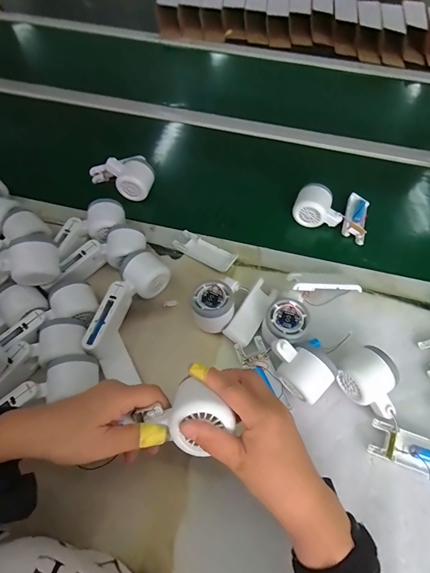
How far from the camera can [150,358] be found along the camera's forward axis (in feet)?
1.556

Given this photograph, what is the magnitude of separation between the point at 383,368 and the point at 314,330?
0.100 meters

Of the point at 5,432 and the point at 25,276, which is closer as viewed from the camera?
the point at 5,432

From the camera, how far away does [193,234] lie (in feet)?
1.764

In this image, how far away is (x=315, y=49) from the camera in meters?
0.865

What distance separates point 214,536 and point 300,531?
0.486 ft

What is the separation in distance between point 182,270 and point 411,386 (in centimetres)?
36.1

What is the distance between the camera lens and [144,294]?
0.467 m

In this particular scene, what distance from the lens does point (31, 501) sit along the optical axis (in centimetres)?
27.8

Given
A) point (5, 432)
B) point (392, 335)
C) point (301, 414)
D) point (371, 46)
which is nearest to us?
point (5, 432)

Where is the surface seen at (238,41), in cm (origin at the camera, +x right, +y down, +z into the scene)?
(6.3, -66.9, 87.5)

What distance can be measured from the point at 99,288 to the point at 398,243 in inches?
31.90

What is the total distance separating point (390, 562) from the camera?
33.4 cm

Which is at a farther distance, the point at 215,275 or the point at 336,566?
the point at 215,275

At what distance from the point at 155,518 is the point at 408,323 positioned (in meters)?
0.414

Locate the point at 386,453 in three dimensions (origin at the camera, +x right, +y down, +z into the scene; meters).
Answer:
(0.202, 0.196, 0.377)

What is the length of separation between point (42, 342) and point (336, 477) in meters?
0.398

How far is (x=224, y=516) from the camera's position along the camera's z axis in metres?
0.353

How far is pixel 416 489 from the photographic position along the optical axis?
0.369 meters

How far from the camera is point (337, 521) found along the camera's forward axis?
0.250 meters

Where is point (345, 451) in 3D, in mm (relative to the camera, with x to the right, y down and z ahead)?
(157, 200, 388)

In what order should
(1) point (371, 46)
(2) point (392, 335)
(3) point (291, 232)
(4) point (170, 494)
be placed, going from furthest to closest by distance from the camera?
(1) point (371, 46) > (3) point (291, 232) > (2) point (392, 335) > (4) point (170, 494)

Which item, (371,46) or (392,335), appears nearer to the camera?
(392,335)
